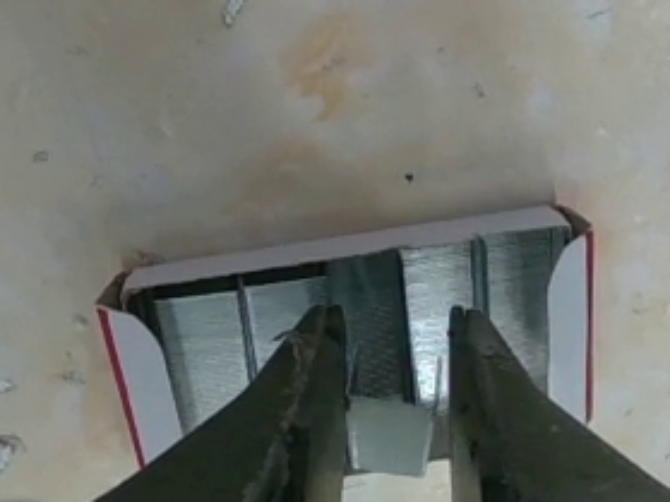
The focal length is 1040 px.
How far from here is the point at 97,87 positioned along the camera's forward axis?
0.14 meters

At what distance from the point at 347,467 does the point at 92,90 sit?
0.07 m

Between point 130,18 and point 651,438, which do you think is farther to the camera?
point 651,438

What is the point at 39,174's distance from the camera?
0.490 ft

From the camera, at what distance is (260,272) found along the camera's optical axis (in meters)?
0.15

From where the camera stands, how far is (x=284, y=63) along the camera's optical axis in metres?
0.14

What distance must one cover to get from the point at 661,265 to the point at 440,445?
1.84 inches

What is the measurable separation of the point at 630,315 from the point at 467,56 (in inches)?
2.22

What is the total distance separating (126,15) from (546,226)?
0.219 ft

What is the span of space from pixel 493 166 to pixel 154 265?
0.05 meters

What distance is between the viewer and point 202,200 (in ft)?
0.51

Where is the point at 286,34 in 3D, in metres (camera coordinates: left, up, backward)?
(0.006, 0.030, -0.142)

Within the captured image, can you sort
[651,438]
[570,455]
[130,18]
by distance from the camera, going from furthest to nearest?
[651,438] → [130,18] → [570,455]

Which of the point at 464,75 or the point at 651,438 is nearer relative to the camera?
the point at 464,75

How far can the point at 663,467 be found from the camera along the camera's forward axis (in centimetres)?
19.3

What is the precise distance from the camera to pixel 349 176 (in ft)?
0.51

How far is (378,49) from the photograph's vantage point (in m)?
0.14

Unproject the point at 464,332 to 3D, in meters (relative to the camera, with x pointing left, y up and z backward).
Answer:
(-0.017, -0.011, -0.136)

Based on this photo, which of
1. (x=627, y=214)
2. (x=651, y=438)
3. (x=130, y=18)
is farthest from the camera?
(x=651, y=438)

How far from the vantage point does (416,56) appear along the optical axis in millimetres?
146

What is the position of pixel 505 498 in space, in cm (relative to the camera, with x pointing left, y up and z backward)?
(-1.4, -2.0, -8.7)

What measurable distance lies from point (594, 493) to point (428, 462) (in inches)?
3.47
